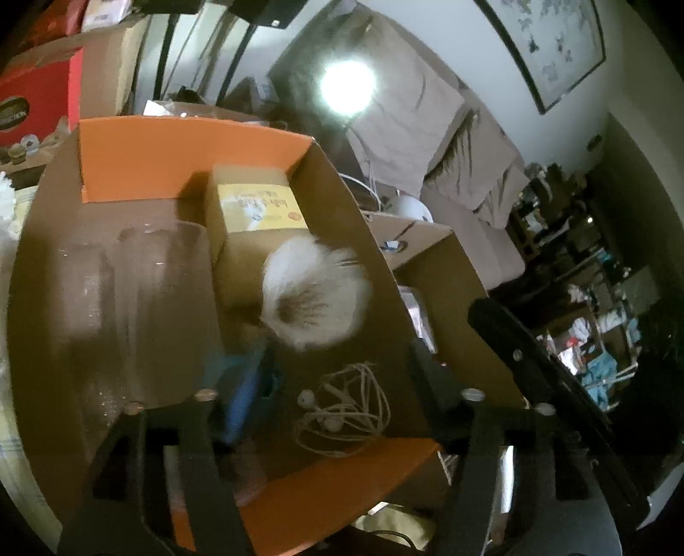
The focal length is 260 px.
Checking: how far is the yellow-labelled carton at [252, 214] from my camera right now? 19.9 cm
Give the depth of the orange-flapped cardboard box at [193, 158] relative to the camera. 19.9 cm
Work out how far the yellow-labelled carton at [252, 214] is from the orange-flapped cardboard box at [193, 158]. 8.8 cm
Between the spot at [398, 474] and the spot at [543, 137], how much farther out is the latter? 136.8 cm
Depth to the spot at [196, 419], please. 6.2 cm
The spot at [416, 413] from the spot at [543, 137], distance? 248.2 cm
